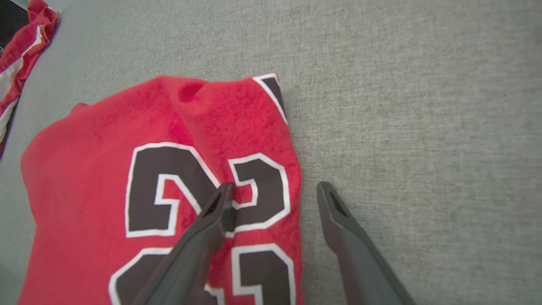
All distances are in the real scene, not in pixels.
the spot at <269, 87> distance from the spot at <57, 31> = 44.1 cm.
camera range to the spot at <222, 105> = 9.5 cm.
distance the spot at <222, 105> to the spot at <473, 251> = 11.3 cm.
depth at the spot at <57, 31> = 30.9 cm.
